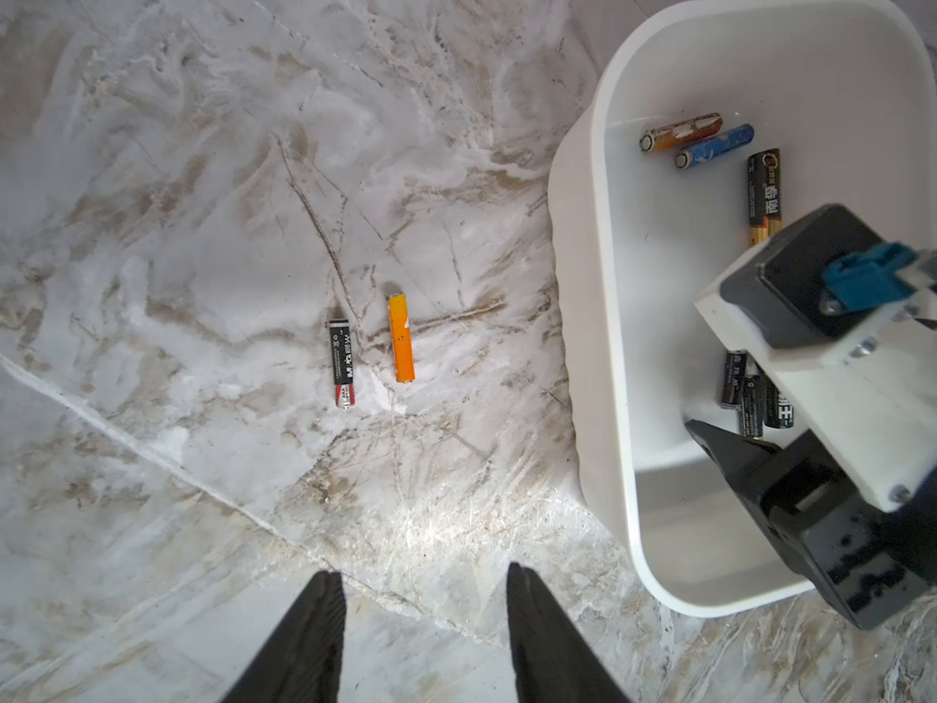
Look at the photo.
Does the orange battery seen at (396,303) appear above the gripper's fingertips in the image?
yes
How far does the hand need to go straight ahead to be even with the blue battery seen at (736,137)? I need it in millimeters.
186 mm
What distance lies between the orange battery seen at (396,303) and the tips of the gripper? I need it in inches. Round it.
5 in
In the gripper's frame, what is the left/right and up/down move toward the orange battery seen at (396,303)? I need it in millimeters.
left: 16 mm, then up: 24 mm
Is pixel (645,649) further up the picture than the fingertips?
no
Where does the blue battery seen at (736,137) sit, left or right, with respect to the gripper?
right
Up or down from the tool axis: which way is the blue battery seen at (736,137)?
up
